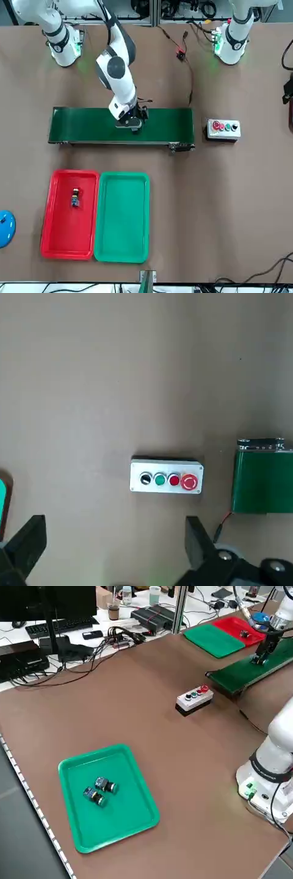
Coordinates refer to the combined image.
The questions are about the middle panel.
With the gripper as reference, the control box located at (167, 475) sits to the right.
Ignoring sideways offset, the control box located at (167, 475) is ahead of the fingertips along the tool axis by 39.4 centimetres.
